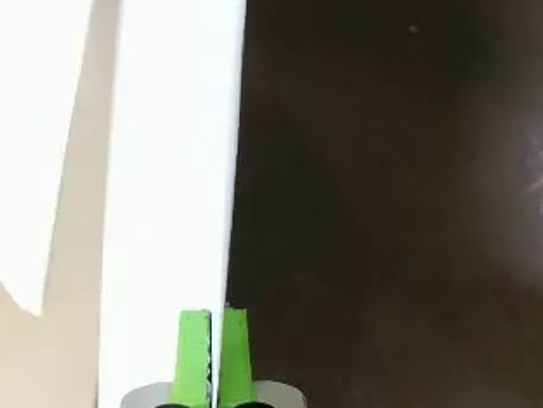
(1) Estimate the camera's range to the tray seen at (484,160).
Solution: Roughly 7.8 inches from the viewpoint.
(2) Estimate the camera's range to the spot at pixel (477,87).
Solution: Roughly 7.7 inches from the viewpoint.
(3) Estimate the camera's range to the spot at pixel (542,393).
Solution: Roughly 7.4 inches from the viewpoint.
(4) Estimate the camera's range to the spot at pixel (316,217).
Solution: Roughly 9.6 inches from the viewpoint.
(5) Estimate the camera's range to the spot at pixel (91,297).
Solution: Roughly 14.1 inches from the viewpoint.
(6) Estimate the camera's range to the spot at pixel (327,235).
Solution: Roughly 9.5 inches from the viewpoint.
